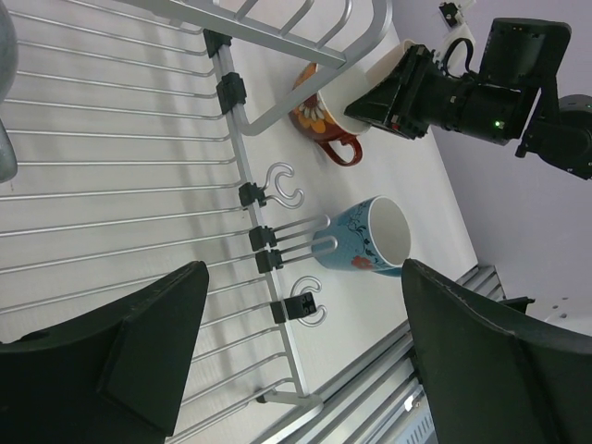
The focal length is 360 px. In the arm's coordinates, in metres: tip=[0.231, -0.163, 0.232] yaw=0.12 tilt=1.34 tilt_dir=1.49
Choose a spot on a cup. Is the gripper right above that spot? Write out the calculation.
Cup: at (361, 249)
Where the gripper would land: (138, 321)
Gap right in the image ≈ 0.194 m
Gap up in the image ≈ 0.086 m
Image right, in the arm's axes = (cos(yaw), sin(yaw)) = (cos(0.12), sin(0.12)) = (0.993, 0.120)
Image up, in the arm's axes = (-sin(yaw), cos(yaw)) = (-0.120, 0.993)
Move = gap right · image right + gap up · image up = 0.194 · (0.993, 0.120) + 0.086 · (-0.120, 0.993) = (0.182, 0.109) m
New position = tip + move = (0.231, -0.163) + (0.182, 0.109) = (0.413, -0.054) m
Length of the move = √(0.182² + 0.109²) = 0.212 m
Lined up (within 0.02 m)? 0.212 ≥ 0.02, so no
